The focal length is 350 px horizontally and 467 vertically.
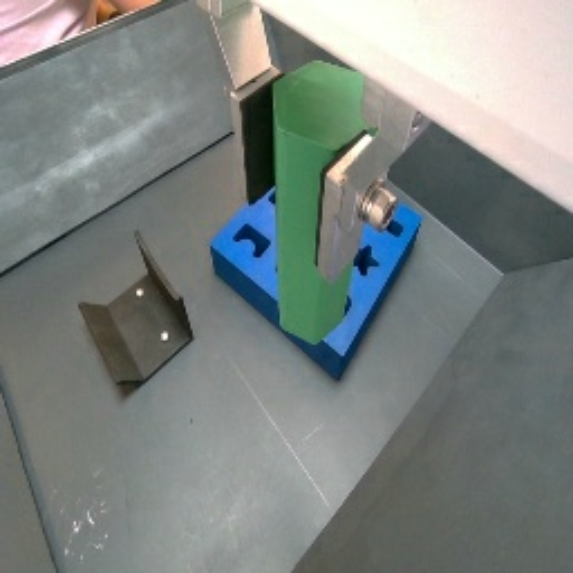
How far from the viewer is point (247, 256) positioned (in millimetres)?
495

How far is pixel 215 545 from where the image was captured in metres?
0.371

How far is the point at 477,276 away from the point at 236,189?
1.369ft

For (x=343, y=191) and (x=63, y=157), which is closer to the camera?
(x=343, y=191)

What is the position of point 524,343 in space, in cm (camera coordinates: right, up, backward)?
(27.9, -4.9, -39.4)

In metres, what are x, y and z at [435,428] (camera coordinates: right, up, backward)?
(0.171, -0.118, -0.383)

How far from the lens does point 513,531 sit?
257mm

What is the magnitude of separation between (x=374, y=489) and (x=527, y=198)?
0.373 m

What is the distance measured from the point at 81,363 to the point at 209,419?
0.632 feet

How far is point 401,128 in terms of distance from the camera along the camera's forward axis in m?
0.094

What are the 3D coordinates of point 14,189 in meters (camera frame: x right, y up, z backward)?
(-0.425, 0.117, -0.554)

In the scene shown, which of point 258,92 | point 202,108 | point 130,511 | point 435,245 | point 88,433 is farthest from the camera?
point 202,108

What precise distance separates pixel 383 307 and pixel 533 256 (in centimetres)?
22.2

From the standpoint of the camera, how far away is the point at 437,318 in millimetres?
501

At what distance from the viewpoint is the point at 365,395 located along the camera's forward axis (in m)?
0.449

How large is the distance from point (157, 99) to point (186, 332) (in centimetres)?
36.5

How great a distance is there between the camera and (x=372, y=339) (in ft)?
1.600

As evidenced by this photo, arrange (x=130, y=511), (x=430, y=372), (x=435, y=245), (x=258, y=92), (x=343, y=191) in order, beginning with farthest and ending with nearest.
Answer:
1. (x=435, y=245)
2. (x=430, y=372)
3. (x=130, y=511)
4. (x=258, y=92)
5. (x=343, y=191)

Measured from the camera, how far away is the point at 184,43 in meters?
0.673

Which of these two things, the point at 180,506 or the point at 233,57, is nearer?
the point at 233,57

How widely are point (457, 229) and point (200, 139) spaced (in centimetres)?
48.5

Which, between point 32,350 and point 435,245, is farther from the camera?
point 435,245

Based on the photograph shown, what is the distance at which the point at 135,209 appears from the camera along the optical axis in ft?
2.023
